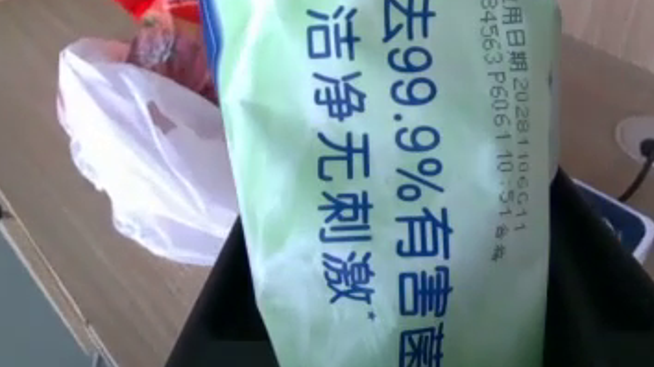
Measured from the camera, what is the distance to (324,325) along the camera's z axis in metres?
0.073

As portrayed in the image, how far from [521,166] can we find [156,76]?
370 mm

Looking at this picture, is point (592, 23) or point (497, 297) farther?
point (592, 23)

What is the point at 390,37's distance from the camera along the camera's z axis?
68 mm

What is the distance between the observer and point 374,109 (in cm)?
6.9

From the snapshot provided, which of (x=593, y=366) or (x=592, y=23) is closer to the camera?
(x=593, y=366)

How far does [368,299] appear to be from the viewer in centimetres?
7.2

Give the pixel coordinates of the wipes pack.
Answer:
(392,168)

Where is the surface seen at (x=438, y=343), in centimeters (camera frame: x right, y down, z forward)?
(1.4, 2.0, 7.5)

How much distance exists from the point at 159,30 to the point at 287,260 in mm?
410

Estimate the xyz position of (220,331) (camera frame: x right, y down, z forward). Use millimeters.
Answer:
(-15, 21, 85)

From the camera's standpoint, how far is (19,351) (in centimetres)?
127.6

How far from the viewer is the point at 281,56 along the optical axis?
0.070 m

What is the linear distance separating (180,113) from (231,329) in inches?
12.91

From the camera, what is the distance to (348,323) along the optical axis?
0.073 metres

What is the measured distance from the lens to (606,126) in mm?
498

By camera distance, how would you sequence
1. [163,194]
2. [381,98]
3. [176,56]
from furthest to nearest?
[176,56]
[163,194]
[381,98]

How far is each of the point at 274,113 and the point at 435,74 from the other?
1.9 centimetres
